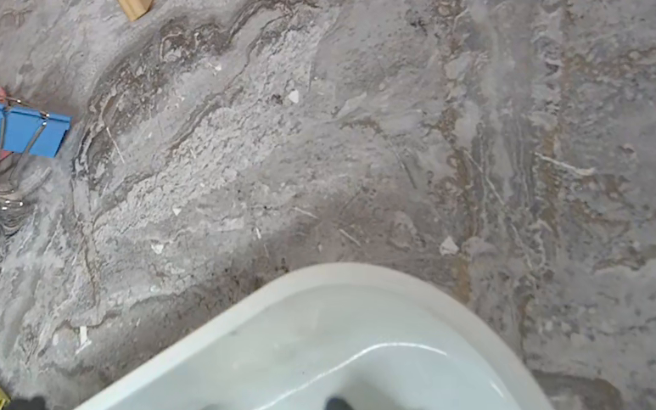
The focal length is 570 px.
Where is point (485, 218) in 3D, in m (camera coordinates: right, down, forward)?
(0.053, 0.002, 0.227)

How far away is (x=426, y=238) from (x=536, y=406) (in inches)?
3.49

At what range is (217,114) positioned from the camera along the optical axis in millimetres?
280

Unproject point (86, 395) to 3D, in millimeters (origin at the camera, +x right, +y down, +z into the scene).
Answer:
(-122, 89, 282)

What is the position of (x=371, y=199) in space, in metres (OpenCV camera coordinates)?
(0.015, -0.003, 0.243)

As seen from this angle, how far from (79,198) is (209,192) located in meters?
0.09

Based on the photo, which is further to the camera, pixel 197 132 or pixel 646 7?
pixel 197 132

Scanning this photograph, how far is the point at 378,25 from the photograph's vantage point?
255mm

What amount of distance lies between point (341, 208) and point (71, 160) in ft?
0.56

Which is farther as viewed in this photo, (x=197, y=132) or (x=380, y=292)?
(x=197, y=132)

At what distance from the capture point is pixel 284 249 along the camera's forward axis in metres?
0.25

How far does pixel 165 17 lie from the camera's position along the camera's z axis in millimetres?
307

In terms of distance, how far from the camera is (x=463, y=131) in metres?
0.23

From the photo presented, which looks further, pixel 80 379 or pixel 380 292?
pixel 80 379

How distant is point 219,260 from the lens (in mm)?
265

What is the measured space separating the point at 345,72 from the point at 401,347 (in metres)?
0.11

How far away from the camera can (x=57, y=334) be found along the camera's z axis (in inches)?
11.62

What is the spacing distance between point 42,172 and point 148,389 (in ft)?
0.62

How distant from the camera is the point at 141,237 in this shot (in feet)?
0.93

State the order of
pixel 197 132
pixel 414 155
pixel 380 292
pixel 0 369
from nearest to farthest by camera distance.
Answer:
pixel 380 292 < pixel 414 155 < pixel 197 132 < pixel 0 369

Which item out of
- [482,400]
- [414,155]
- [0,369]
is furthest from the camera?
[0,369]

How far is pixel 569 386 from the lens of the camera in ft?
0.69
